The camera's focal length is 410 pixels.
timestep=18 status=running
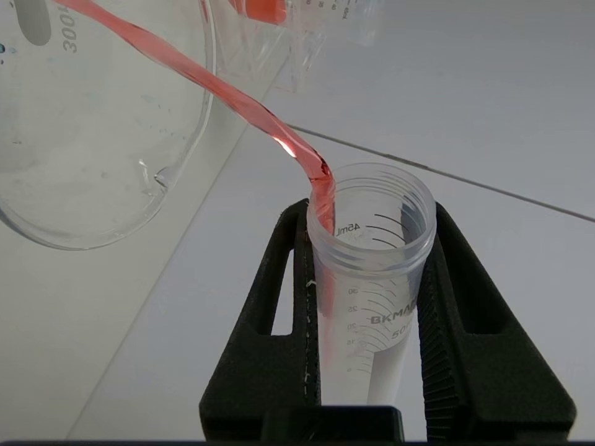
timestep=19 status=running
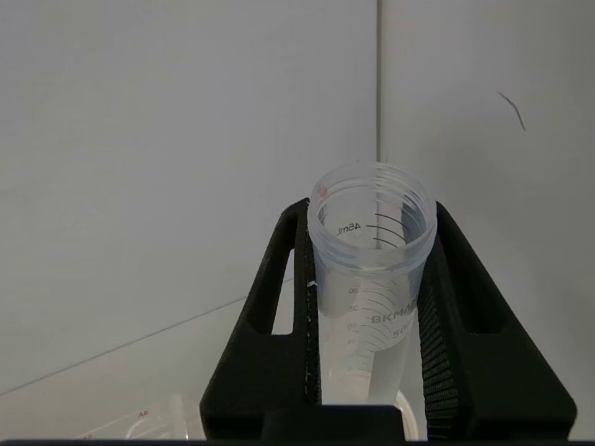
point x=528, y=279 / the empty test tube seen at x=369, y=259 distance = 109 mm
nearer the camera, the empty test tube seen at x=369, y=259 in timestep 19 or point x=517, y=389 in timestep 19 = point x=517, y=389 in timestep 19
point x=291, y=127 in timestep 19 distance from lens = 274 mm
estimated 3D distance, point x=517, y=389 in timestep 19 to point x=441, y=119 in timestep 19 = 156 mm
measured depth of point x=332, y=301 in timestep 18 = 146 mm
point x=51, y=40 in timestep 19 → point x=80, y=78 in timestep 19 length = 20 mm
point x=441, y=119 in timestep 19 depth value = 210 mm
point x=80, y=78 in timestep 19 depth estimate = 212 mm
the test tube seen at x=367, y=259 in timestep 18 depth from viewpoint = 127 mm
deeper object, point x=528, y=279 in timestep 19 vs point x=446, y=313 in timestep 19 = point x=528, y=279 in timestep 19
